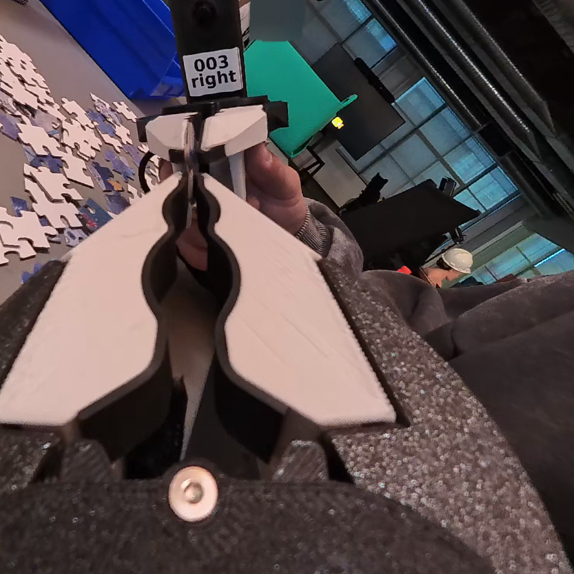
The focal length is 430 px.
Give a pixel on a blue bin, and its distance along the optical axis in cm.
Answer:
(108, 24), 46.0 cm

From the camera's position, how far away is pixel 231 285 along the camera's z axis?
0.322ft

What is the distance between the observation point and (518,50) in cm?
463.9

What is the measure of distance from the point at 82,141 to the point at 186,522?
357 mm

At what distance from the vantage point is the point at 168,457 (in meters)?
0.224

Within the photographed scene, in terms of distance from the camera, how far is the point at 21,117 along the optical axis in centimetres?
27.3

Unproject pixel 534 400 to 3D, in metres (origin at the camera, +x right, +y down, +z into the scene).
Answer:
(0.146, 0.065, 0.323)

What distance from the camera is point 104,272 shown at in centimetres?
8.5

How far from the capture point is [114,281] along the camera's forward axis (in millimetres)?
84

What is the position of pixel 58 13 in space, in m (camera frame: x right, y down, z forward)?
(-0.299, -0.356, 0.456)

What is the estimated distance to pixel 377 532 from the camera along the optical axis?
5.7cm

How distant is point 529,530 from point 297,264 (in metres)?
0.054

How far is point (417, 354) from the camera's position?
0.083 metres
